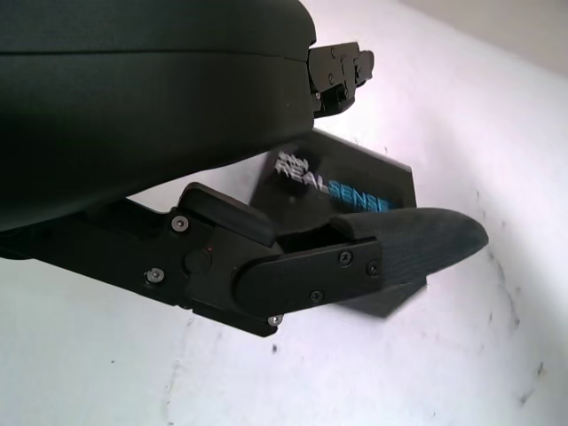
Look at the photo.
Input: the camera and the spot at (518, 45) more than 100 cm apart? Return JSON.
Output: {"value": false}
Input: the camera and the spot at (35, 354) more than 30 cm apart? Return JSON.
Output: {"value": false}
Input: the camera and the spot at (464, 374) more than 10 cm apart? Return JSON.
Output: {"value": true}
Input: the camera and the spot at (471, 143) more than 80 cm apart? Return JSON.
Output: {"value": false}
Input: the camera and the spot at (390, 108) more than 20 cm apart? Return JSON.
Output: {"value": true}
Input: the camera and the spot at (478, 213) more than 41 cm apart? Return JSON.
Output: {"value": false}
